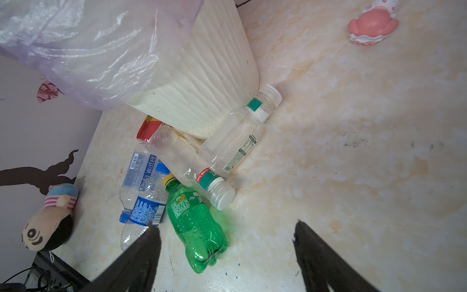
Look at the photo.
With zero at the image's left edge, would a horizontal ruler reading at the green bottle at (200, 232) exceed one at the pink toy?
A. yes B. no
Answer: B
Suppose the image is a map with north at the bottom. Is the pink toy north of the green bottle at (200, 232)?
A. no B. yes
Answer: A
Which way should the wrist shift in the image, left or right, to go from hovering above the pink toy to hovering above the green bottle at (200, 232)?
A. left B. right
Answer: A
